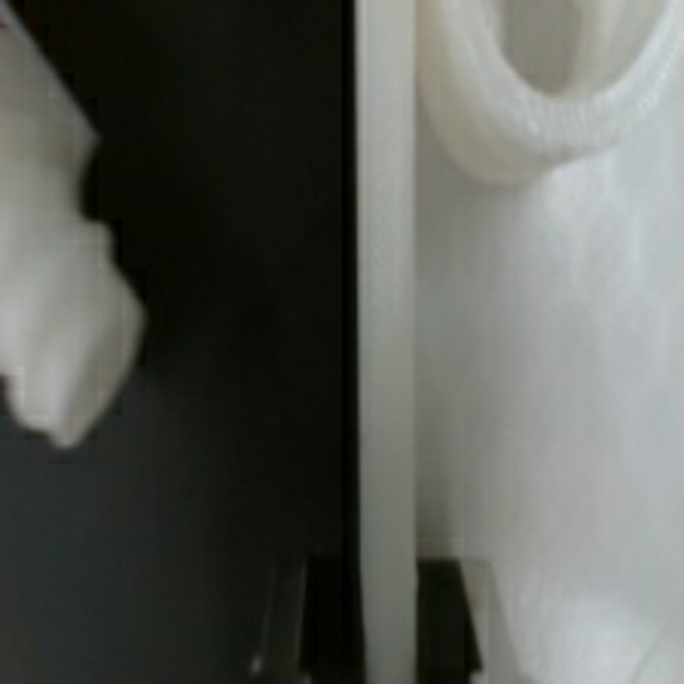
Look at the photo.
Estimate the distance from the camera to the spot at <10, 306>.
8.4 centimeters

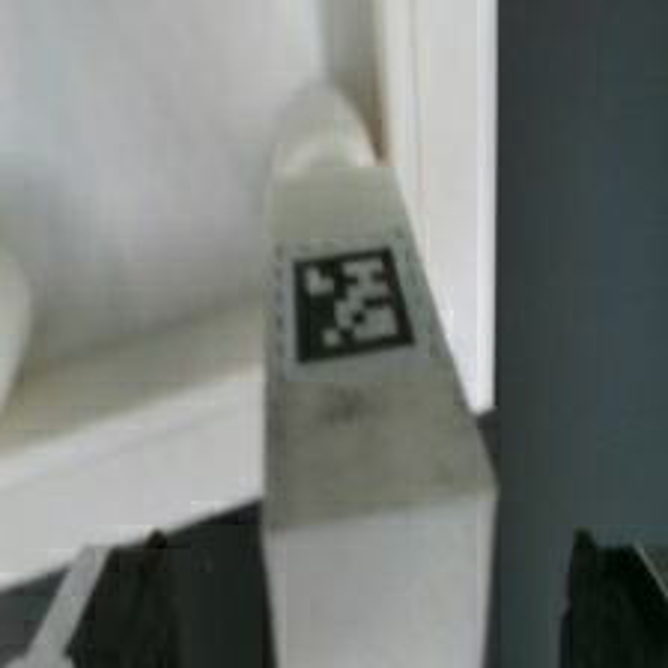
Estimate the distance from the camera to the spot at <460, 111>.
12.6 centimeters

